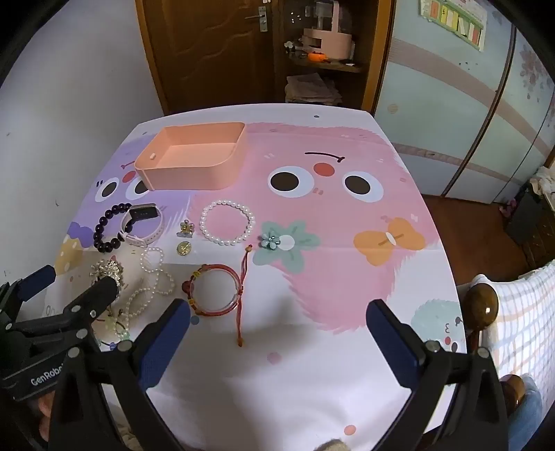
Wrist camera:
The scene depth at point 289,160 is 33.1 cm.
Point 164,168 lies at roughly 26.1 cm from the camera.
Seen from the camera, point 171,180 lies at a depth of 28.2 cm.
Along the camera's viewing axis, point 155,155 is 32.3 cm out.
The distance from the camera to point 142,125 comes out to 45.8 cm.
Point 442,182 lies at roughly 106.4 cm from the camera.
A string stretched from point 155,155 to point 157,215 would measure 14.1 cm.
Point 157,215 has a depth from the camera of 27.3 cm.
